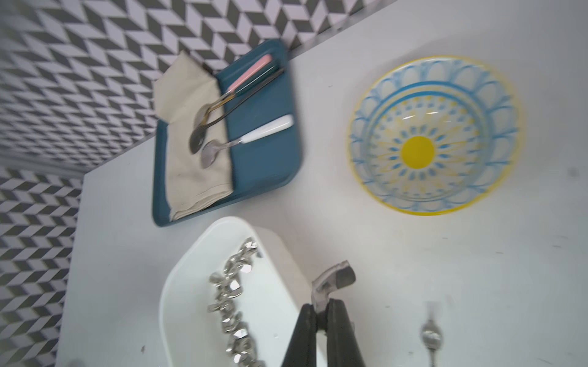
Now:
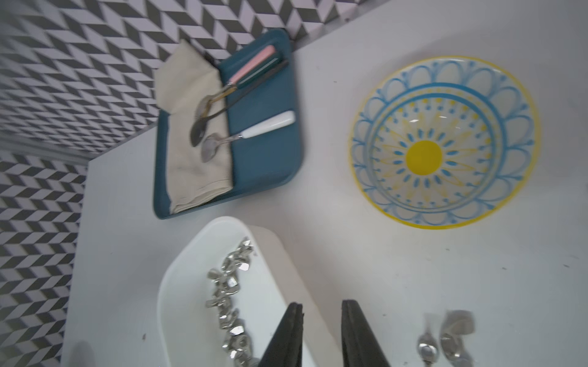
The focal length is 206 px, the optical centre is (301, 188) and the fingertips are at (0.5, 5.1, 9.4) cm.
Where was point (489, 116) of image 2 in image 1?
[476, 109]
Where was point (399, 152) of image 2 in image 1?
[395, 148]
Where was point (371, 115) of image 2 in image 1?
[366, 113]
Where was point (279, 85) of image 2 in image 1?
[276, 91]
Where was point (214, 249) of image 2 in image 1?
[216, 253]
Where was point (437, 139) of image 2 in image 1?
[429, 134]
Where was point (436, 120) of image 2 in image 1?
[427, 117]
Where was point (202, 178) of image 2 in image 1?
[202, 183]
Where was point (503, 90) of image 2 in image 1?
[486, 84]
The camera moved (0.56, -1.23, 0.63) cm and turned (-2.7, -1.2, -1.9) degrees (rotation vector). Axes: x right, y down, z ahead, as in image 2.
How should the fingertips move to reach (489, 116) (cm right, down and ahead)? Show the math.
In image 1: (476, 109)
Lens distortion: small, but non-square pixels can throw off triangulation
Depth ≈ 15.9 cm
Right of the camera ≈ 14.5 cm
Down from the camera ≈ -5.3 cm
Offset = (right, down, depth) - fingertips = (14.5, -5.3, 15.9) - (0.5, 5.1, 9.4) = (14.0, -10.4, 6.5) cm
Would closing now pinch that exact spot? no
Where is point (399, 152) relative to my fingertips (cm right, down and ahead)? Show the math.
In image 1: (395, 148)
Lens distortion: small
With the camera's turn undone = (395, 148) rotated by (2.7, 1.2, 1.9) degrees = (403, 141)
Shift in y = 141 - 152 = -11 px
Pixels from centre = 141 - 188 = -47 px
Depth = (focal length × move down - pixels from centre × move ahead) / shift = (206 × (-1.23) - (-47) × 0.63) / (-11) = (-253.38 - (-29.61)) / (-11) = -223.77 / (-11) = 20.3 cm
Right of the camera ≈ 9.7 cm
Down from the camera ≈ -3.3 cm
Offset = (right, down, depth) - fingertips = (9.7, -3.3, 20.3) - (0.5, 5.1, 9.4) = (9.2, -8.4, 10.9) cm
Would closing now pinch that exact spot? no
